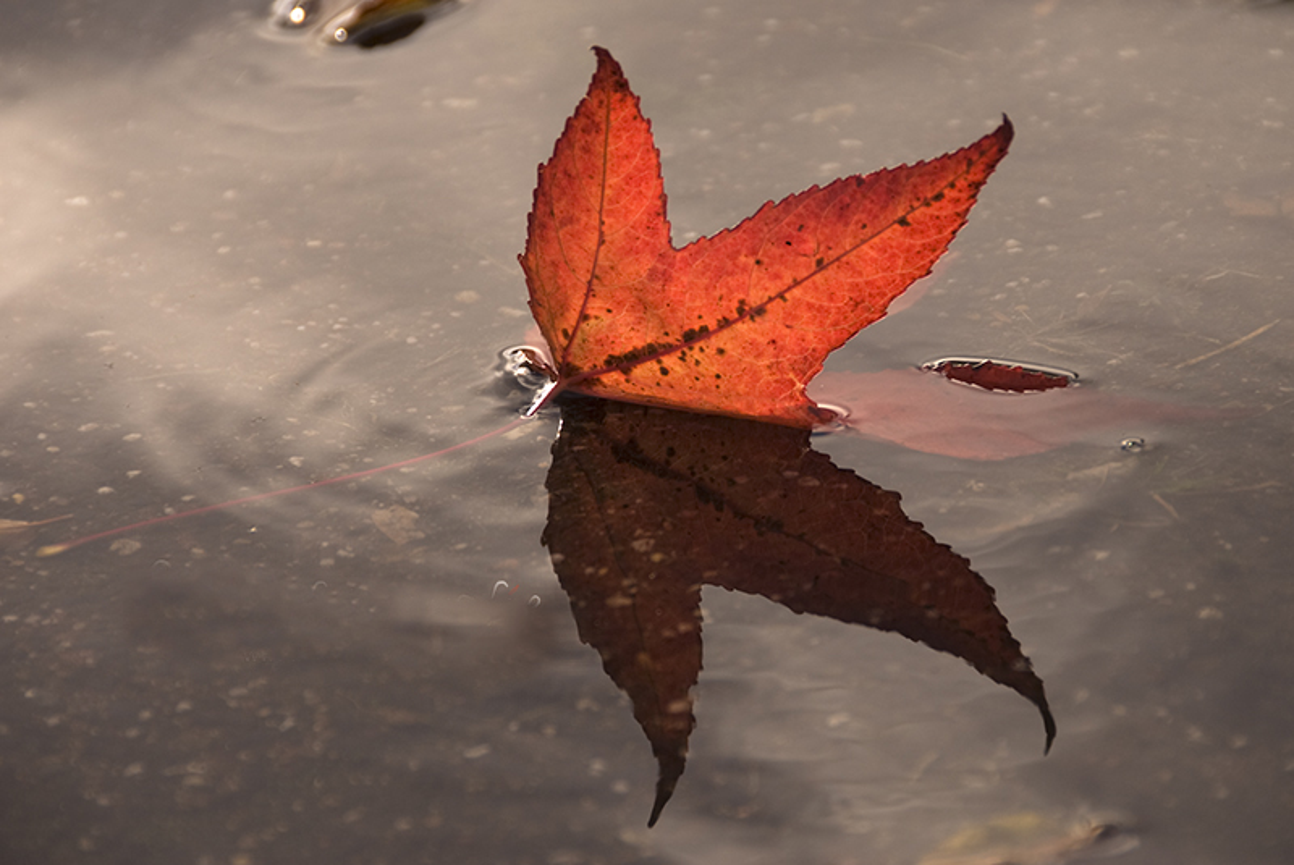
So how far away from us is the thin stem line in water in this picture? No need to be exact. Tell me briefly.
The depth is 0.26m.
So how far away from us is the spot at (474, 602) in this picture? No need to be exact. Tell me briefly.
The depth is 0.24m.
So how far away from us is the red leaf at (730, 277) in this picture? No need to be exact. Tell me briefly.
The depth is 0.25m.
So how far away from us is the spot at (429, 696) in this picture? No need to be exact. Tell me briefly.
The depth is 0.23m.
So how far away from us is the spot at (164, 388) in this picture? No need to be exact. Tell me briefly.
The depth is 0.28m.
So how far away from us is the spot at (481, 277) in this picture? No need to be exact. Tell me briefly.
The depth is 0.30m.
